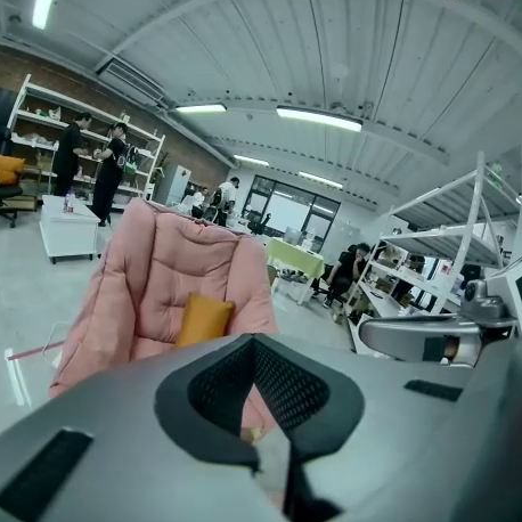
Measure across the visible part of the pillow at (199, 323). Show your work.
True span ≈ 15.4 cm
Edge pixels: (182, 319), (224, 331)
Apparent span = √((224 − 182)² + (331 − 319)²) = 44 px
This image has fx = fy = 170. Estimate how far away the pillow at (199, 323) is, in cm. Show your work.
Distance = focal length × true span ÷ apparent span = 170 × 15.4 ÷ 44 = 59.5 cm
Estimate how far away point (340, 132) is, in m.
2.425
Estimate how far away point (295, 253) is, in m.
2.306
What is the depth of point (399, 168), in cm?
246.2
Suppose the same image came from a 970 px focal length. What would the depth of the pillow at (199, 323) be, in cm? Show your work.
Distance = focal length × true span ÷ apparent span = 970 × 15.4 ÷ 44 = 339.5 cm
